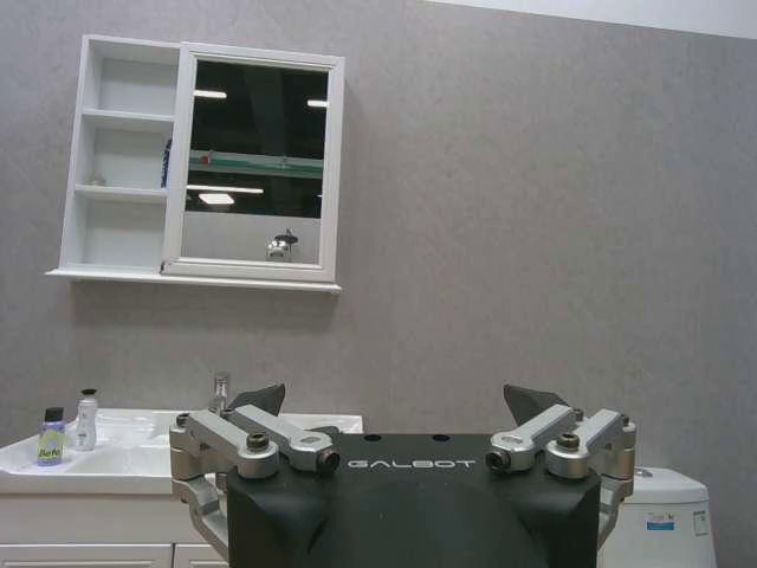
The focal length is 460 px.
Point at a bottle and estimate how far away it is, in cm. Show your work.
Pixel: (88, 405)
Edges: (85, 450), (88, 389)
Span in pixels = sqrt((88 - 85)^2 + (450 - 389)^2) = 61 px
Physical span ≈ 14.3 cm
Distance = focal length * physical span / span in pixels = 460 * 14.3 / 61 = 107.8 cm
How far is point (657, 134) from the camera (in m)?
1.506
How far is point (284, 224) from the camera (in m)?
1.295
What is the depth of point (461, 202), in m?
1.429
